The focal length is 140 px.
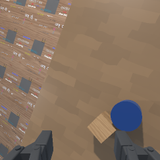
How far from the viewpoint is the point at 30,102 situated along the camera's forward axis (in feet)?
3.791

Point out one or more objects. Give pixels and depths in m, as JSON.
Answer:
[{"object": "cylinder", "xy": [126, 115], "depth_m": 0.195}, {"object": "cube", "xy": [102, 126], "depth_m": 0.210}]

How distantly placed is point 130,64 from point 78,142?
17.6 centimetres

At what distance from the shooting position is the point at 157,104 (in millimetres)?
212

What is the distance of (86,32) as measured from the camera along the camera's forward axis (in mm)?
271

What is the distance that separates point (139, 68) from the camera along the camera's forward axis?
22.7 centimetres

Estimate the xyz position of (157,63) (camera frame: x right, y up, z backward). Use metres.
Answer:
(0.123, 0.025, -0.217)

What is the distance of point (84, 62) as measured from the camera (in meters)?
0.268

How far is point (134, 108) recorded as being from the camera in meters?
0.191

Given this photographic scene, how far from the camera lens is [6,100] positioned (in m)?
1.275

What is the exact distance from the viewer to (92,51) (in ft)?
0.863

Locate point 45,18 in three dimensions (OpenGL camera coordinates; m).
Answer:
(-0.277, 0.492, -1.150)
